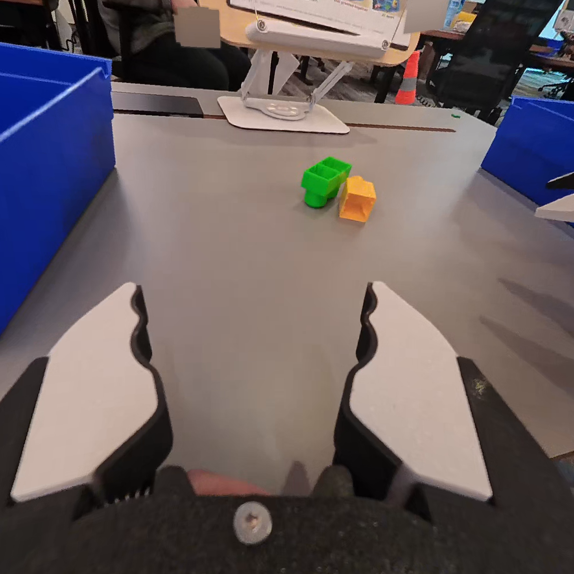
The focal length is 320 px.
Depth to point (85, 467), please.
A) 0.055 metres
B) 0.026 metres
A
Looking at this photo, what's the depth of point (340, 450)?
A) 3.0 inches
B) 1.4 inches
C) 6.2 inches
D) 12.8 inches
A
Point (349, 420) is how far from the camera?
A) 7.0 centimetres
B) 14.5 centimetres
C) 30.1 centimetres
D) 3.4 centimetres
A
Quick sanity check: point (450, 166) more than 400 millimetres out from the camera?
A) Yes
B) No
A
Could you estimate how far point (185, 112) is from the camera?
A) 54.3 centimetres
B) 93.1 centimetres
A
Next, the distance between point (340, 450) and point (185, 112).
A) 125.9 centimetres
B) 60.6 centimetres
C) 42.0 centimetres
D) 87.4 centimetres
B
